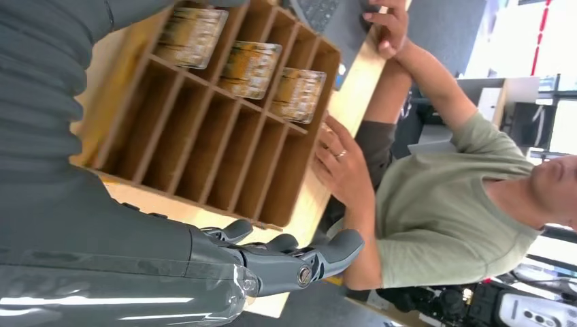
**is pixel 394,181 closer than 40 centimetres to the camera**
No

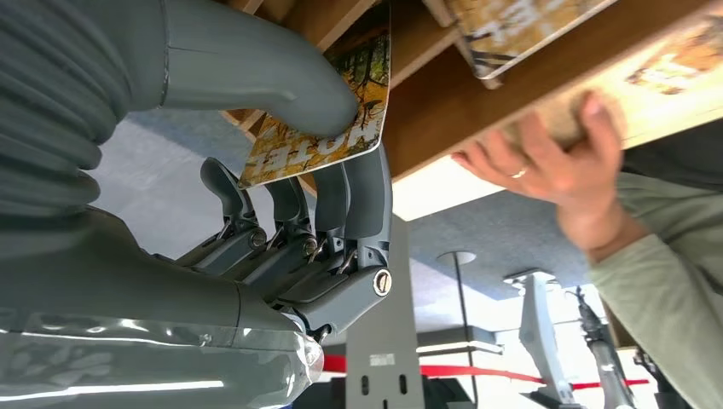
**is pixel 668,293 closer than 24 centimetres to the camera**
No

